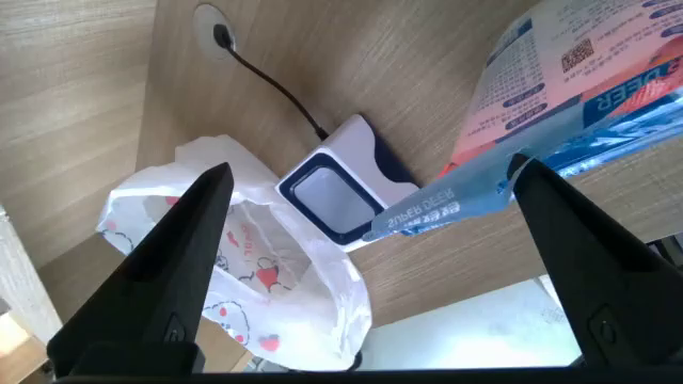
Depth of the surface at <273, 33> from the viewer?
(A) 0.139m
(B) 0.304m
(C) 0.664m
B
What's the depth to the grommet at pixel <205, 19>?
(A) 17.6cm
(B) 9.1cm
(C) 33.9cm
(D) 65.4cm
C
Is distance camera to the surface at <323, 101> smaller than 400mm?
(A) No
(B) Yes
B
